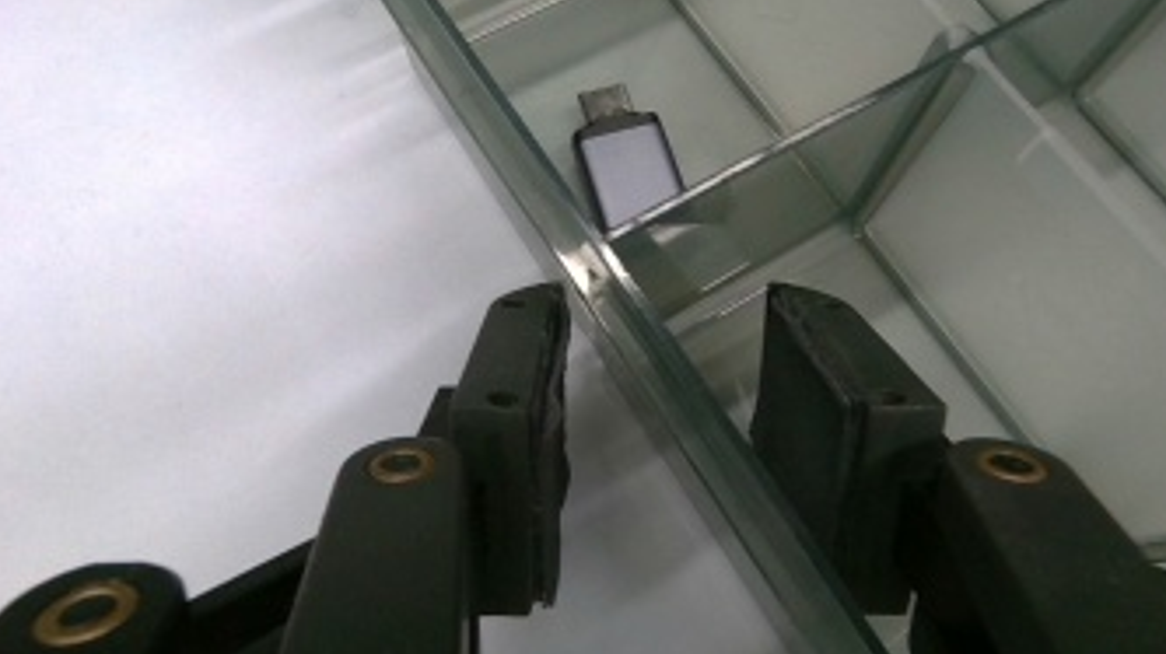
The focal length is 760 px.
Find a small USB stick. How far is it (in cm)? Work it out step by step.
Position in the image: (625, 148)
Opposite edges: (584, 165), (663, 138)
Apparent span = √((663 - 584)² + (165 - 138)²) = 83 px
Real span ≈ 1.3 cm
Depth = focal length · real span / apparent span = 760 · 1.3 / 83 = 11.9 cm
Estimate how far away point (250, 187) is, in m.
0.12
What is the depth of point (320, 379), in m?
0.11
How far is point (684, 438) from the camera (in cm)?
7.6
